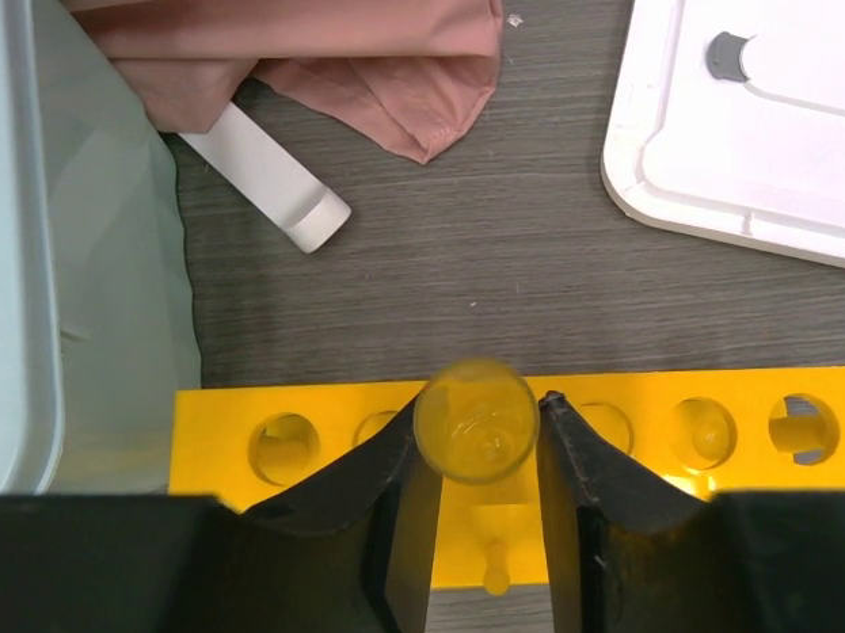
Operator: Identify whether the yellow rack located at column 745, row 468 is left or right of the gripper in the image.
Robot: I'd say right.
Operator: Tell me the distance from the camera to the yellow rack located at column 745, row 468.
Robot: Close to 17.5 centimeters.
